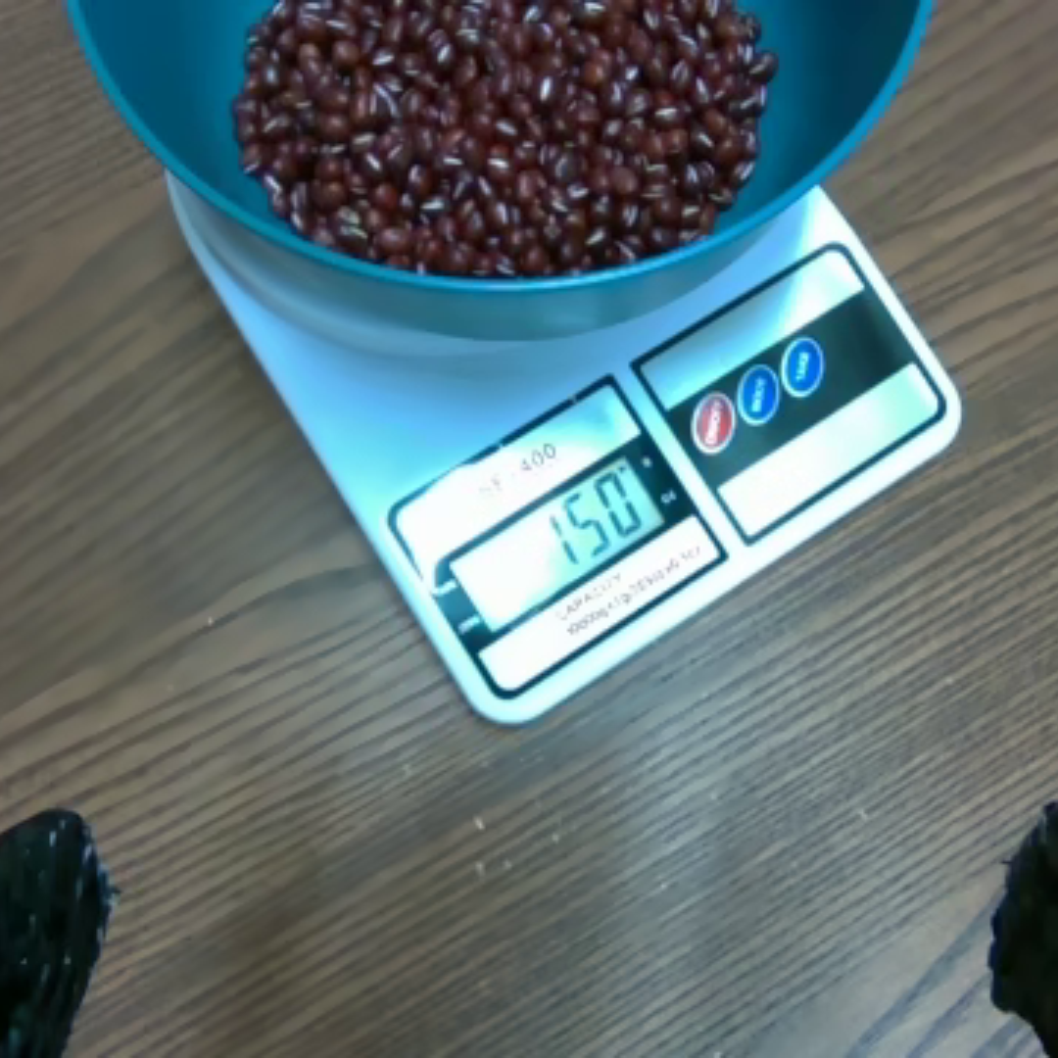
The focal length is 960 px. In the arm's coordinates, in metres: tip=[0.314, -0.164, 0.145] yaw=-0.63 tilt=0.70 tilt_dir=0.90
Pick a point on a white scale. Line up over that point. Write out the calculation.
White scale: pixel (583, 474)
Spot straight below the gripper: (548, 809)
Gap right in the image ≈ 0.007 m
Gap up in the image ≈ 0.082 m
Image right, in the arm's axes = (cos(yaw), sin(yaw)) = (cos(-0.63), sin(-0.63)) = (0.808, -0.589)
Image up, in the arm's axes = (-sin(yaw), cos(yaw)) = (0.589, 0.808)
Move = gap right × image right + gap up × image up = 0.007 × (0.808, -0.589) + 0.082 × (0.589, 0.808) = (0.054, 0.062) m
Target = tip + move = (0.314, -0.164) + (0.054, 0.062) = (0.368, -0.102) m
Distance to move = √(0.054² + 0.062²) = 0.082 m
Lined up to begin with (within 0.02 m)? 0.082 ≥ 0.02, so no
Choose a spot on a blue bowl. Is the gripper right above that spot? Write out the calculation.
Blue bowl: pixel (166, 45)
Spot straight below the gripper: (548, 809)
Gap right in the image ≈ -0.083 m
Gap up in the image ≈ 0.157 m
Image right, in the arm's axes = (cos(yaw), sin(yaw)) = (cos(-0.63), sin(-0.63)) = (0.808, -0.589)
Image up, in the arm's axes = (-sin(yaw), cos(yaw)) = (0.589, 0.808)
Move = gap right × image right + gap up × image up = -0.083 × (0.808, -0.589) + 0.157 × (0.589, 0.808) = (0.025, 0.176) m
Target = tip + move = (0.314, -0.164) + (0.025, 0.176) = (0.339, 0.012) m
Distance to move = √(0.025² + 0.176²) = 0.178 m
Lined up (within 0.02 m)? 0.178 ≥ 0.02, so no
